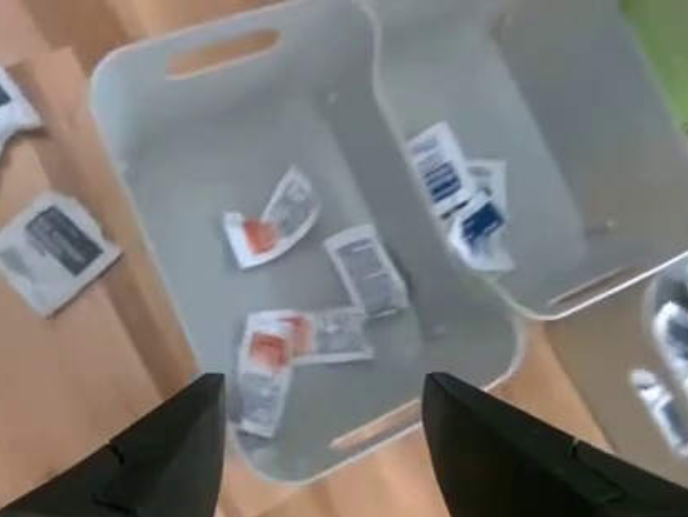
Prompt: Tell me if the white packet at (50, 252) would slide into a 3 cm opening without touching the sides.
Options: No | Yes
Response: No

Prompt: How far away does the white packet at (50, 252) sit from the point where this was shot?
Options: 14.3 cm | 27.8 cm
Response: 27.8 cm

